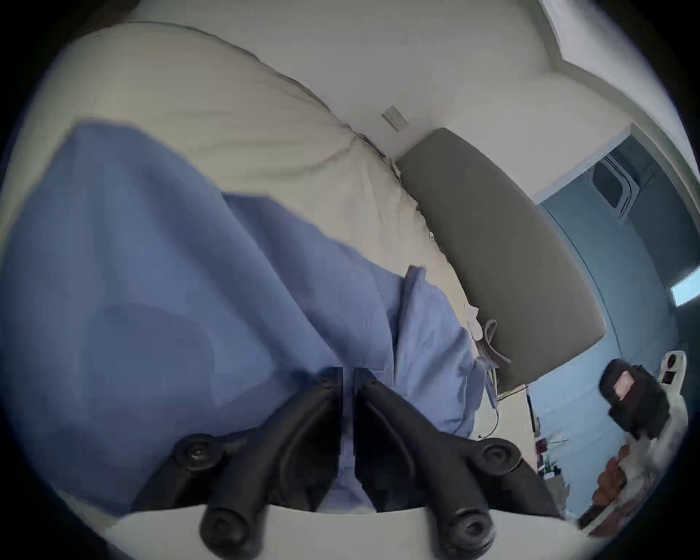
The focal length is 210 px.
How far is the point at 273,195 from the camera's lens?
7.08 inches

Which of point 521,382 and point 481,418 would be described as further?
point 521,382

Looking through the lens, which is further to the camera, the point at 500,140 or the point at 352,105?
the point at 500,140

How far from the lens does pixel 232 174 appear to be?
5.83 inches

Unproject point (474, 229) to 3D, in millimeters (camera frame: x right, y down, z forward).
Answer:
(553, -227, 799)

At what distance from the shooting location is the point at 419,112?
3.331ft

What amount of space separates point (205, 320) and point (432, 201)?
1.139 m

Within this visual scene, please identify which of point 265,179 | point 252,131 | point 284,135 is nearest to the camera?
point 265,179

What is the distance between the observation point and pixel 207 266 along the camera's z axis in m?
0.107

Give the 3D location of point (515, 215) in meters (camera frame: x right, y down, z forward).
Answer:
(0.695, -0.277, 0.665)

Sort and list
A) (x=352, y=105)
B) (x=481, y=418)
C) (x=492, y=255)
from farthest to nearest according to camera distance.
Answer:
(x=352, y=105) → (x=492, y=255) → (x=481, y=418)

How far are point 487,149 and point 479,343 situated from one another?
1529 mm

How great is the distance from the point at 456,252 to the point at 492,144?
118.3 cm

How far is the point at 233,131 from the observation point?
0.176 m

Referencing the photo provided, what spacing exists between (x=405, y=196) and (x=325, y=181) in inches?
27.41

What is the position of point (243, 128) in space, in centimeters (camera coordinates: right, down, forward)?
(-13.6, -19.5, 19.4)

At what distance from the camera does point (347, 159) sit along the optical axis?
1.539 feet

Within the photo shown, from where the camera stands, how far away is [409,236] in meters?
0.500

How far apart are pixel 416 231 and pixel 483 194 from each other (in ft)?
1.770

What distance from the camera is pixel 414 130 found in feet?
3.730

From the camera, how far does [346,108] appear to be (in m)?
0.964

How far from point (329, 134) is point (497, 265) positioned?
0.760m

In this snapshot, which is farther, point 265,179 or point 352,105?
point 352,105
